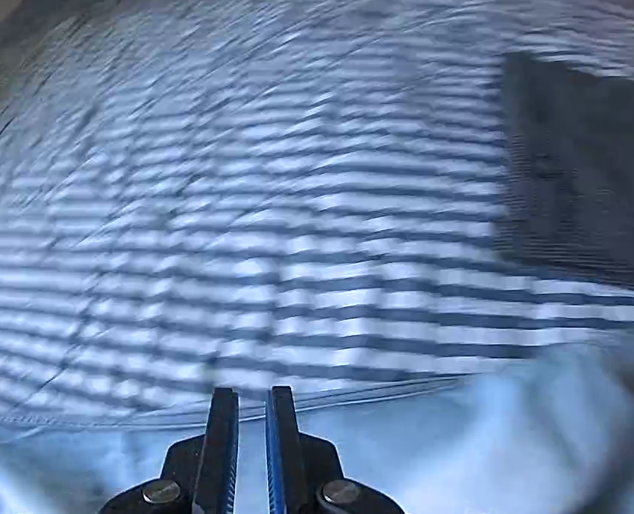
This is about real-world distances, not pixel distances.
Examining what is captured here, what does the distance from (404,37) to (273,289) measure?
0.347 meters

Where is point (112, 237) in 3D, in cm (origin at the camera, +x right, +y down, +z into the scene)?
(-17.9, -1.9, 38.8)

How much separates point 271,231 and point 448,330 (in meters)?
0.153

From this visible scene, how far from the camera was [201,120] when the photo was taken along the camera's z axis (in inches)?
17.94

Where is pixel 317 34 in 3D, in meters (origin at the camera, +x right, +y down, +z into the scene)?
(0.008, -0.265, 0.521)

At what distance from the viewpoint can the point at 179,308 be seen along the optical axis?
0.341 metres

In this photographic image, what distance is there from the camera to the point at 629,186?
0.977 ft

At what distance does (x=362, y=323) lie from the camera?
1.029ft

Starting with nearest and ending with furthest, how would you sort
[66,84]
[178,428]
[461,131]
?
[178,428]
[461,131]
[66,84]

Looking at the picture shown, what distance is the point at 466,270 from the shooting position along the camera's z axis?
1.061ft

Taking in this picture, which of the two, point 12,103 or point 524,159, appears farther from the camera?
point 12,103

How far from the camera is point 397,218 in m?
0.356

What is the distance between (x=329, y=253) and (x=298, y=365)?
3.43 inches

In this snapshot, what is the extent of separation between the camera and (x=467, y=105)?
1.369 feet

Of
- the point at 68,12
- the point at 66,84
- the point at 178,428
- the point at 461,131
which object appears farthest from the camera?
the point at 68,12

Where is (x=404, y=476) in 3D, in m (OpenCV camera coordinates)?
(0.051, 0.119, 0.238)

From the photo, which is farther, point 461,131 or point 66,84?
point 66,84

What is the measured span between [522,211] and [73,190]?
0.413m

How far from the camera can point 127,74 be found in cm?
54.2

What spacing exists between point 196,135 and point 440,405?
33.4cm

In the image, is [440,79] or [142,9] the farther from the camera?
[142,9]

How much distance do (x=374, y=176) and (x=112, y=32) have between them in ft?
1.741

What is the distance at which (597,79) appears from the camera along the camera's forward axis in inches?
13.78
